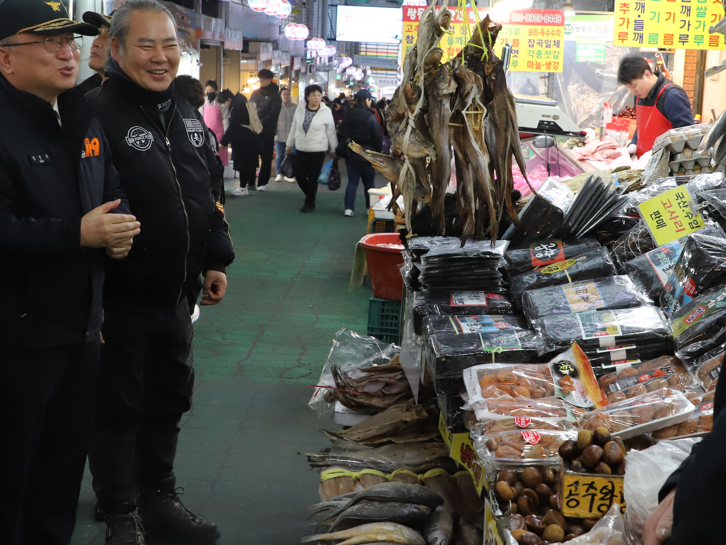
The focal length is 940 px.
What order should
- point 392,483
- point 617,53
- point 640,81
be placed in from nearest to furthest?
point 392,483 < point 640,81 < point 617,53

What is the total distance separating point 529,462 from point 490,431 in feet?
0.60

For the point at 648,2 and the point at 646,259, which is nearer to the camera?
the point at 646,259

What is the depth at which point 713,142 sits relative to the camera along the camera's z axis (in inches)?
132

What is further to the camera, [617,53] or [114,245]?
[617,53]

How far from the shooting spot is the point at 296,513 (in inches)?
163

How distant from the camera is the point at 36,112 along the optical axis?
2.94m

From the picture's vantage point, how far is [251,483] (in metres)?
4.44

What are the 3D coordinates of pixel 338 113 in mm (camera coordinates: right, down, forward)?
(-635, -4215, 24788)

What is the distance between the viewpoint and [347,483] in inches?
153

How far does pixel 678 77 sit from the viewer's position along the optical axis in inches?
521

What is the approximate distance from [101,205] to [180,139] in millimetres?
711

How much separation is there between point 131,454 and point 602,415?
6.16 feet

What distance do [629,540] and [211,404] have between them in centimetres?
397

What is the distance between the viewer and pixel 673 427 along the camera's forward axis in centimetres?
273

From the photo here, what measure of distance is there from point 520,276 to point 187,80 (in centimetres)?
570

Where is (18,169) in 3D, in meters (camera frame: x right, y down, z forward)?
(-1.03, -0.31, 2.89)

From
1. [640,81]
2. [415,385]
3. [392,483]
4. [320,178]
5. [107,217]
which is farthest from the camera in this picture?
[320,178]

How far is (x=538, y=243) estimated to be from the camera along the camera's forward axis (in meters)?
4.36

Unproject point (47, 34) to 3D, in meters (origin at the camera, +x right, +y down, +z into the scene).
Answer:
(-0.96, -0.72, 2.89)

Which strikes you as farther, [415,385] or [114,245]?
[415,385]

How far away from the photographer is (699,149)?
16.7 feet

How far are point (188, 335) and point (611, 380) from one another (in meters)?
1.68
